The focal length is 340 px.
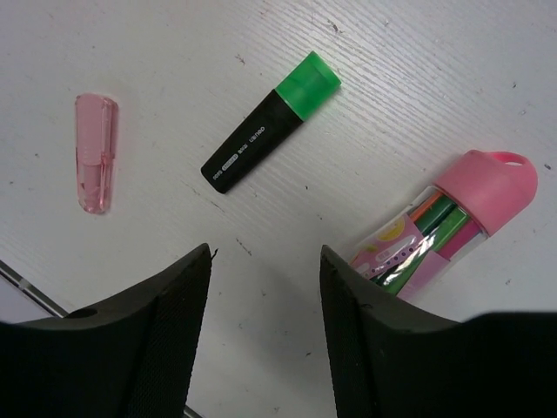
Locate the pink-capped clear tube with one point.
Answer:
(452, 218)

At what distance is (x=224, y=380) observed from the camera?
0.27 metres

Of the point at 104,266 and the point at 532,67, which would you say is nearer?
the point at 532,67

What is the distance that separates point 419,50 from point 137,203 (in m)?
0.21

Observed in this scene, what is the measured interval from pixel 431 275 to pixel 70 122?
0.27 metres

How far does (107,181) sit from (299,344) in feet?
0.61

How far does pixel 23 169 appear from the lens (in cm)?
26.7

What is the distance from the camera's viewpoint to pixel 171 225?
0.25m

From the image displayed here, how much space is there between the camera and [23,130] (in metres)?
0.26

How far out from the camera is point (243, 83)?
0.22 m

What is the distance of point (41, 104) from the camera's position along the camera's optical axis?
0.830ft

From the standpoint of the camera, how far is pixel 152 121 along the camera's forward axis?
239 mm

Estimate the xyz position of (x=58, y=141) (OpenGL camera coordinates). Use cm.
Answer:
(-16.7, 5.5, -25.6)

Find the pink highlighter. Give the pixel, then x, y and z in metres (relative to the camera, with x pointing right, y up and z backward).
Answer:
(94, 152), at (-0.131, 0.043, -0.240)

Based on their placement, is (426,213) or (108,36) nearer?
(426,213)

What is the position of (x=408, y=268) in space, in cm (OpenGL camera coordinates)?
(7.0, -2.9, -18.3)

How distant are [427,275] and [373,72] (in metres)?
0.12

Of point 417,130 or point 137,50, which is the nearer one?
point 417,130

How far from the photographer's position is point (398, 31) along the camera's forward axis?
0.20 meters

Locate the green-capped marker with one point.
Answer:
[270,122]
